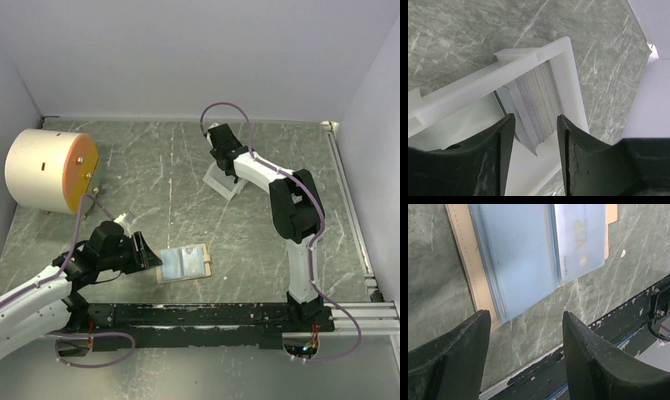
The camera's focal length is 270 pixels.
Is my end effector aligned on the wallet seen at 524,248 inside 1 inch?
yep
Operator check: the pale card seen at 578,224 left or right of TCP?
right
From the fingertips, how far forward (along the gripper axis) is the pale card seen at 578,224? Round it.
4 inches
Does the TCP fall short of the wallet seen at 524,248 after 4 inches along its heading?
nope
